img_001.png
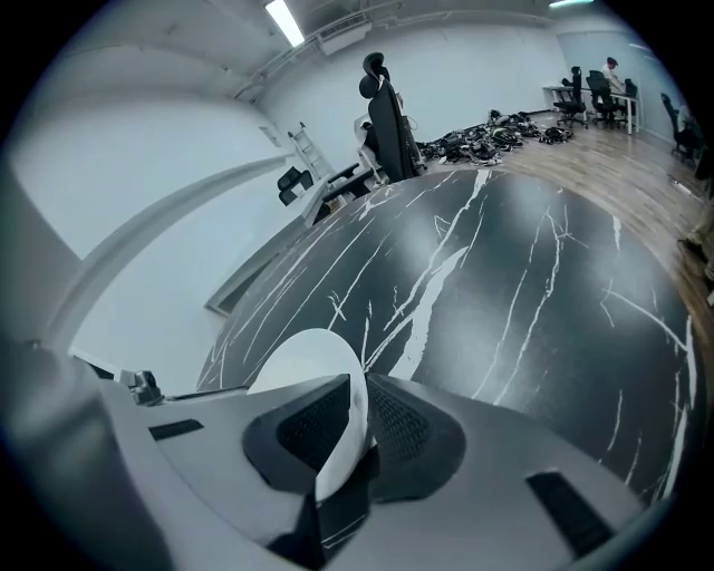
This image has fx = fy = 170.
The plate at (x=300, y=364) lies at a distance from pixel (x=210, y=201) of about 1811 millimeters.
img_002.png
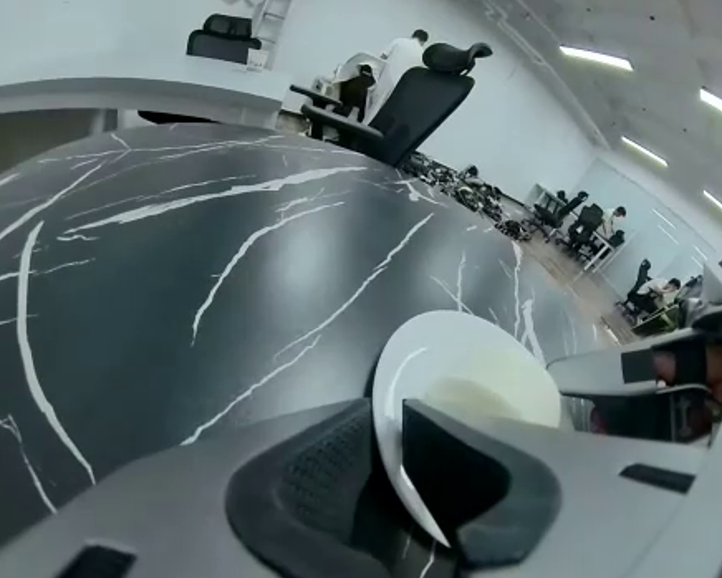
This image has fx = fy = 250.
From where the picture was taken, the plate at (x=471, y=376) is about 144 millimeters away.
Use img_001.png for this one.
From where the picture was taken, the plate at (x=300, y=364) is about 148 millimeters away.
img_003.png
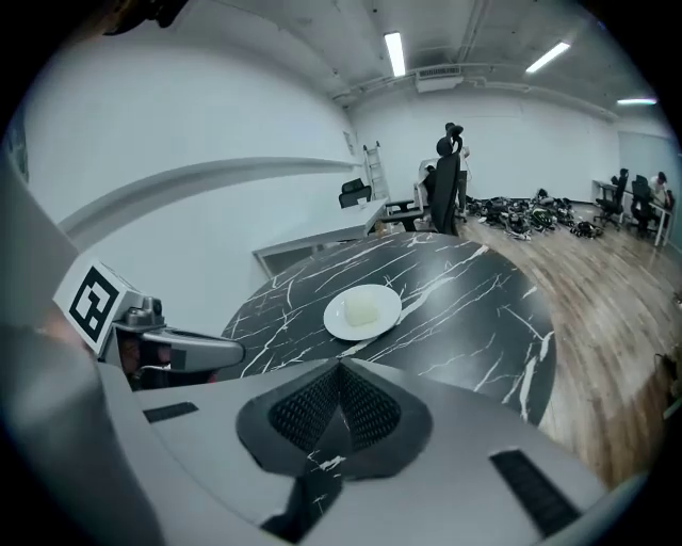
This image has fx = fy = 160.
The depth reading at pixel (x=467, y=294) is 255 millimeters.
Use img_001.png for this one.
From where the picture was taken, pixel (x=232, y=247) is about 1257 millimeters away.
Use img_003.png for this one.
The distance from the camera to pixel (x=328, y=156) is 2168 millimeters.
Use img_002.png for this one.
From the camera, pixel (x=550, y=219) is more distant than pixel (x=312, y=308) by 3529 millimeters.
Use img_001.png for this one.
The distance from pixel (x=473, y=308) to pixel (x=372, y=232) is 186 millimeters.
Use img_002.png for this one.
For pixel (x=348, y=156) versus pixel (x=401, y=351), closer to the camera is pixel (x=401, y=351).
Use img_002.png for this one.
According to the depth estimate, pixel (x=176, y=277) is 131 millimeters from the camera.
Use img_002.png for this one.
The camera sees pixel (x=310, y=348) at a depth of 131 millimeters.
